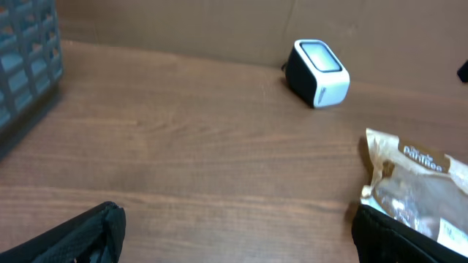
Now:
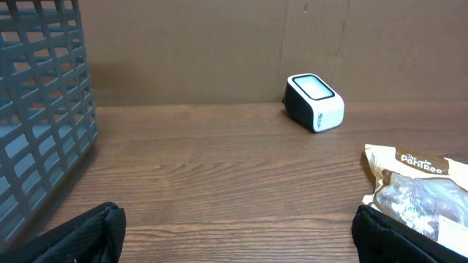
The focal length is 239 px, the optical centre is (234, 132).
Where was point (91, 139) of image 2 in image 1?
[54, 77]
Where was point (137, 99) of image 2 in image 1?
[118, 39]
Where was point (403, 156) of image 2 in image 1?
[405, 148]
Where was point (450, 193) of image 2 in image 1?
[450, 194]
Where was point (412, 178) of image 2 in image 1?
[415, 174]
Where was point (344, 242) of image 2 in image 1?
[334, 233]
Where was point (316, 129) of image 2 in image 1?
[315, 105]
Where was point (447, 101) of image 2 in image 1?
[447, 95]
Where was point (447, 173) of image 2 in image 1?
[447, 172]
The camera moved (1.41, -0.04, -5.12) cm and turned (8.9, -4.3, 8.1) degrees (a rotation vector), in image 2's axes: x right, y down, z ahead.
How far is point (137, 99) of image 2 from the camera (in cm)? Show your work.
Same point in image 1: (118, 39)
Lens distortion: small
Without the rotation = (118, 39) rotated by (-8.9, 4.3, -8.1) degrees = (135, 96)
Parallax in y = 96 - 99 = -3 px, too small to triangulate
Depth ≈ 60.3 cm
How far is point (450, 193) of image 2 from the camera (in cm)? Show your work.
Same point in image 1: (450, 194)
Lens distortion: small
Without the rotation = (450, 194) rotated by (-8.9, 4.3, -8.1) degrees = (507, 205)
Parallax in x = 507 - 450 = 57 px
Pixels from centre = 507 - 234 = 273 px
Depth = (focal length · move right - pixels from centre · move ahead) / parallax = (239 · 1.41 - 273 · (-5.12)) / 57 = (336.99 - (-1397.76)) / 57 = 1734.75 / 57 = 30.4 cm
